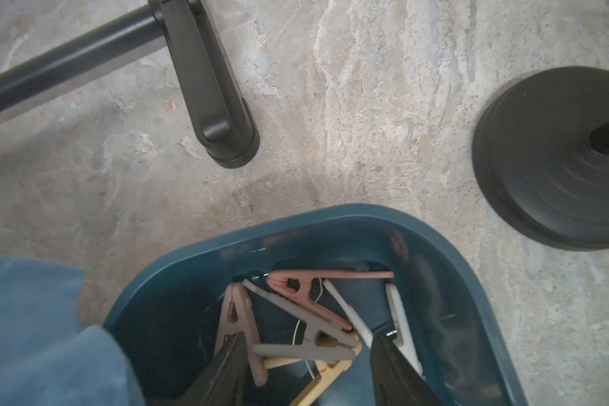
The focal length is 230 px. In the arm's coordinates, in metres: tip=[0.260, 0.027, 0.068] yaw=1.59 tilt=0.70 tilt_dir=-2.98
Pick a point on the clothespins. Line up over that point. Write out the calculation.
Clothespins: pixel (309, 316)
Spot straight below the gripper: (316, 323)
Offset right in the image ≈ -0.004 m
Offset up in the image ≈ 0.004 m
Image right, in the arm's axes = (cos(yaw), sin(yaw)) = (cos(1.59), sin(1.59)) = (-0.019, 1.000)
Image up, in the arm's axes = (-sin(yaw), cos(yaw)) = (-1.000, -0.019)
Move = offset right · image right + offset up · image up = -0.004 · (-0.019, 1.000) + 0.004 · (-1.000, -0.019) = (-0.004, -0.004) m
New position = tip + move = (0.260, 0.027) + (-0.004, -0.004) = (0.256, 0.023) m
Distance to move = √((-0.004)² + (-0.004)²) = 0.006 m
Lined up already (within 0.02 m)? 0.006 < 0.02, so yes
